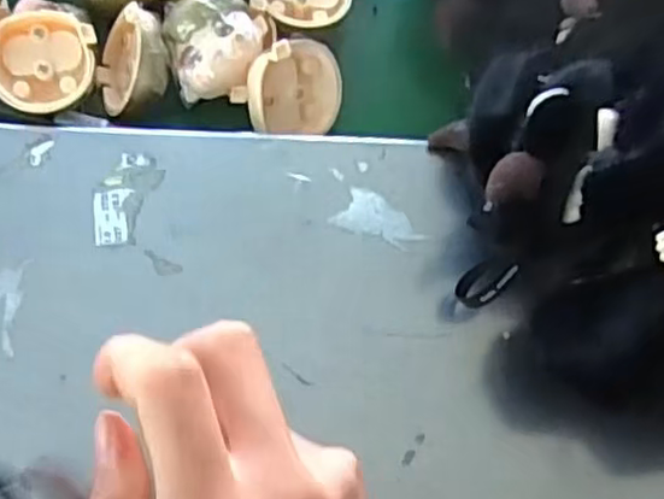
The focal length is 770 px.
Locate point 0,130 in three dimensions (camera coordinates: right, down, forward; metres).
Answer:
(-0.155, -0.054, 0.357)

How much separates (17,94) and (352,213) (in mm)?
167

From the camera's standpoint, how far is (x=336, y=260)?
0.358 meters

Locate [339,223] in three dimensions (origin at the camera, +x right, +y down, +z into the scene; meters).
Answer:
(0.002, -0.010, 0.367)

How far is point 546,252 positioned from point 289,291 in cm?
11.0

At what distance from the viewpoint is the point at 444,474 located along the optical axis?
0.330 m

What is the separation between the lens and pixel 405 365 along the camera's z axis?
1.132ft

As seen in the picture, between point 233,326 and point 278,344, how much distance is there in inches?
4.28

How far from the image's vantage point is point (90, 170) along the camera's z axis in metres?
0.358

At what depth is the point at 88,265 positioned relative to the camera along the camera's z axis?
13.47 inches

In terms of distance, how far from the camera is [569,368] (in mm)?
309

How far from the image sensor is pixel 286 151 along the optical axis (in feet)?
1.228

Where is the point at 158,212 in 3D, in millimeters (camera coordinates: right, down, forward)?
(-81, -16, 356)

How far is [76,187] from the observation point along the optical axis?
0.355 metres

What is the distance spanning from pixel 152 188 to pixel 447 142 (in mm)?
139

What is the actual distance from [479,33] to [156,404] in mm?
285

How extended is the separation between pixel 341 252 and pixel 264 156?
0.192 feet

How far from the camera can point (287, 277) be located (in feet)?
1.152
